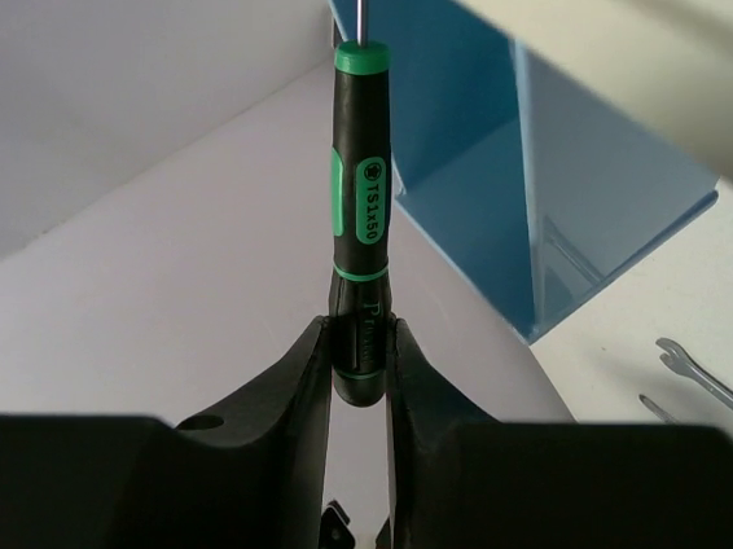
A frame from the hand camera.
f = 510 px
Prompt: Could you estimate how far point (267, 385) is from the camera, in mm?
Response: 93

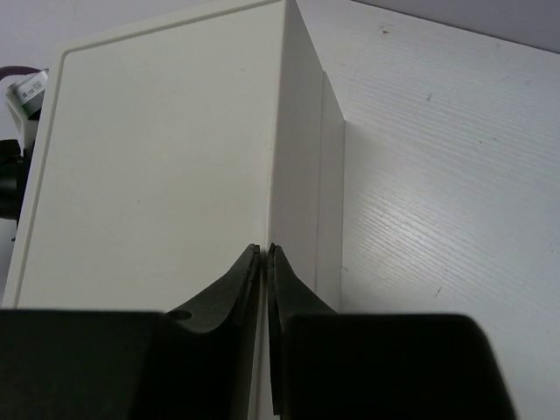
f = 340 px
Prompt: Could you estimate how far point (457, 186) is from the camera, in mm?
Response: 267

